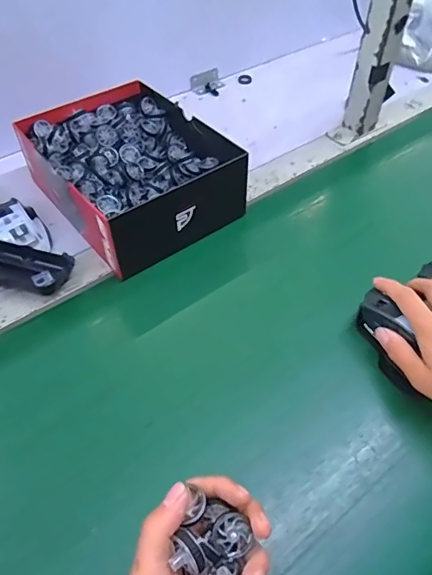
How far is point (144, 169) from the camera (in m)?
0.530
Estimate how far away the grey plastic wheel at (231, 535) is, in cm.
29.4
